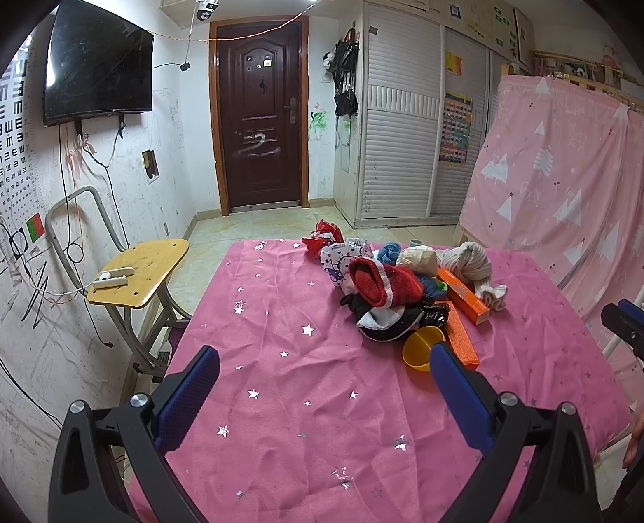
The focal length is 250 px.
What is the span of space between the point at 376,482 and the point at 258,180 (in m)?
2.532

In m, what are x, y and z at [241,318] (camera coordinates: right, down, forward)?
(-0.089, 0.062, 0.264)

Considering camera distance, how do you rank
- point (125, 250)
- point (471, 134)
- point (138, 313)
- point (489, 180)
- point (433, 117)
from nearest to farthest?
1. point (125, 250)
2. point (138, 313)
3. point (489, 180)
4. point (433, 117)
5. point (471, 134)

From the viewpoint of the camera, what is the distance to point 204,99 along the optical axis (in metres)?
1.765

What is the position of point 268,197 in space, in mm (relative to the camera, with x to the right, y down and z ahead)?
(-541, -649, 2483)

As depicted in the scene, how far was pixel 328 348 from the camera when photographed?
234mm

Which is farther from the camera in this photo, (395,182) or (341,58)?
(395,182)

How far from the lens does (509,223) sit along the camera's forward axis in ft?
4.095

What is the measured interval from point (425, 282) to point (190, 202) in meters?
2.423

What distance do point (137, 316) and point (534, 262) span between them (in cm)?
152.9

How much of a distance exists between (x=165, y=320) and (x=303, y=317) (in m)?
0.989

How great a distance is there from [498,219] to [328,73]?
74.04 inches

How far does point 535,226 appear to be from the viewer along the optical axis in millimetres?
1079

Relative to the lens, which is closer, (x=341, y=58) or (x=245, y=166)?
(x=341, y=58)

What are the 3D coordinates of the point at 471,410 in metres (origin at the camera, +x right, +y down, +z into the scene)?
(0.052, 0.051, 0.065)

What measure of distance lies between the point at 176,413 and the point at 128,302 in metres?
0.680

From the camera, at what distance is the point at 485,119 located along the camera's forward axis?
1780mm

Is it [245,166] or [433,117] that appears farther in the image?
[245,166]

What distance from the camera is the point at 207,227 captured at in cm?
219.7

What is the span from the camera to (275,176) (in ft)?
7.814

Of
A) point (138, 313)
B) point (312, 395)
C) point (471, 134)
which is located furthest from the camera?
point (471, 134)

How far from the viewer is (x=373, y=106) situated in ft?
5.267

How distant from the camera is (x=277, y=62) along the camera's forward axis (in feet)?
5.813
